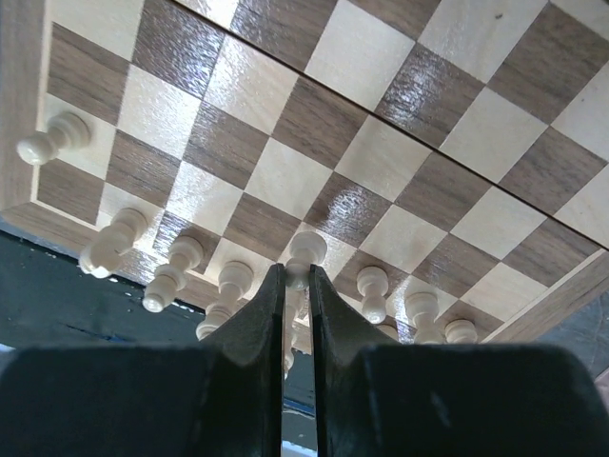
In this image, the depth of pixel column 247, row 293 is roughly 20.6 cm.
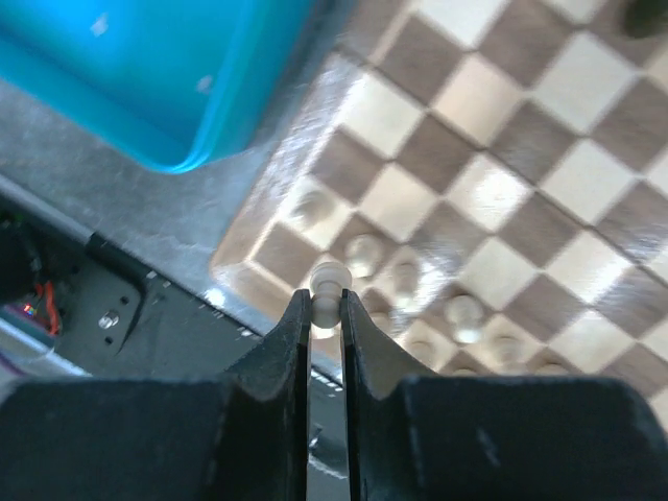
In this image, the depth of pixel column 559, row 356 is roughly 21.3 cm.
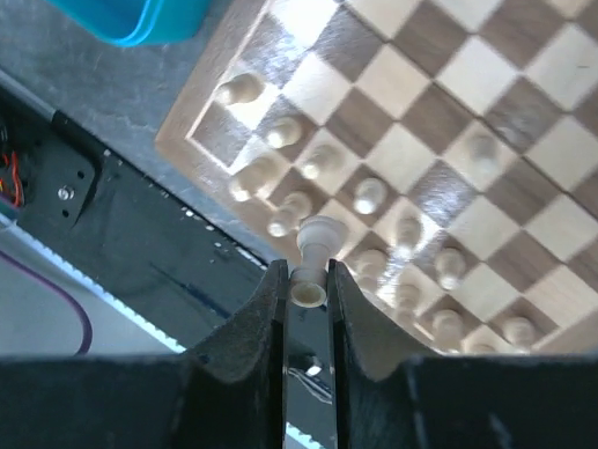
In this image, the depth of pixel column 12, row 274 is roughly 42.0 cm.
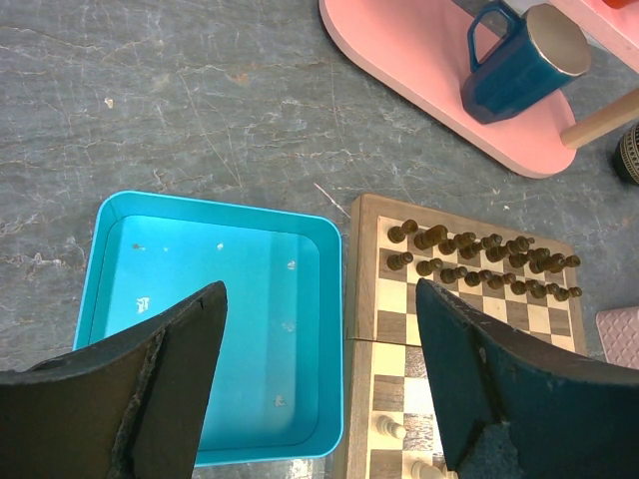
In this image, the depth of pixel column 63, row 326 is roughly 28.9 cm.
